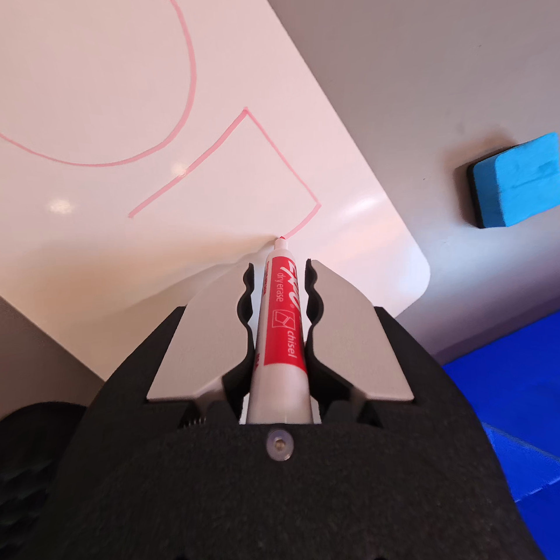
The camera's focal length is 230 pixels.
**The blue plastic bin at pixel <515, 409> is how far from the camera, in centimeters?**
13.9 cm

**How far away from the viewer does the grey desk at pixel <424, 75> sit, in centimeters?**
15.6 cm

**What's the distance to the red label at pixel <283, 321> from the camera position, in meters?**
0.085 m

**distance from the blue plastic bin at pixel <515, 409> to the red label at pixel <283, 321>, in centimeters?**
16.1 cm

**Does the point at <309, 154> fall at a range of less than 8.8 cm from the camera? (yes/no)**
no

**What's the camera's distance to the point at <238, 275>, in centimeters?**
11.3 cm

